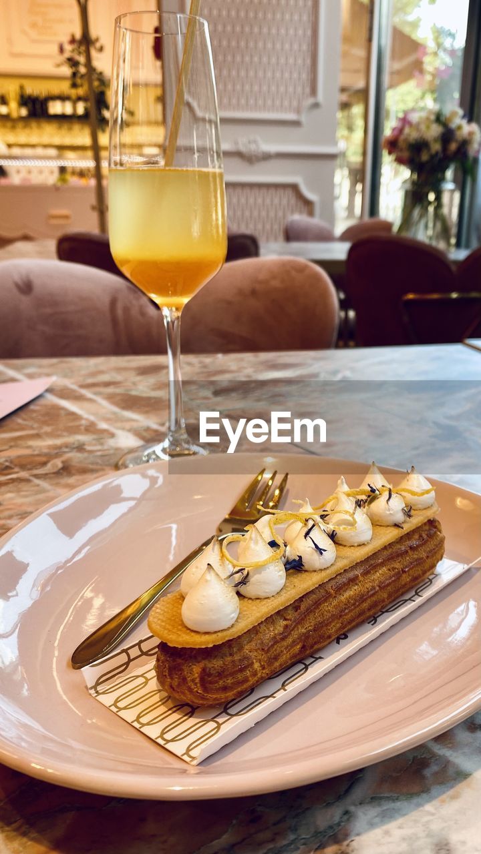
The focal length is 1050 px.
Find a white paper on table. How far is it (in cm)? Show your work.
Pixel: (243, 711)
Endpoints: (113, 711), (465, 568)
Size in the image = sqrt((465 - 113)^2 + (711 - 568)^2) = 380 px
Physical size: about 11.2 cm
Depth = focal length * physical size / size in the image = 1050 * 11.2 / 380 = 30.9 cm
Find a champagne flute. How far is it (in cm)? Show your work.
Pixel: (167, 179)
Endpoints: (160, 12), (174, 456)
Size in the image = sqrt((174 - 160)^2 + (456 - 12)^2) = 444 px
Physical size: about 20.9 cm
Depth = focal length * physical size / size in the image = 1050 * 20.9 / 444 = 49.4 cm
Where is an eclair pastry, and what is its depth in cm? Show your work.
Pixel: (295, 606)
Endpoints: (159, 682), (439, 524)
Size in the image = sqrt((439 - 159)^2 + (682 - 524)^2) = 322 px
Physical size: about 10.0 cm
Depth = focal length * physical size / size in the image = 1050 * 10.0 / 322 = 32.6 cm
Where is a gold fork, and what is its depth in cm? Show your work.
Pixel: (153, 594)
Endpoints: (73, 667), (286, 474)
Size in the image = sqrt((286 - 73)^2 + (667 - 474)^2) = 287 px
Physical size: about 9.8 cm
Depth = focal length * physical size / size in the image = 1050 * 9.8 / 287 = 35.9 cm
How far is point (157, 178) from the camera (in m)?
0.484
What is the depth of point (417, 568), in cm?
36.2
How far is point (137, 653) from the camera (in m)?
0.332
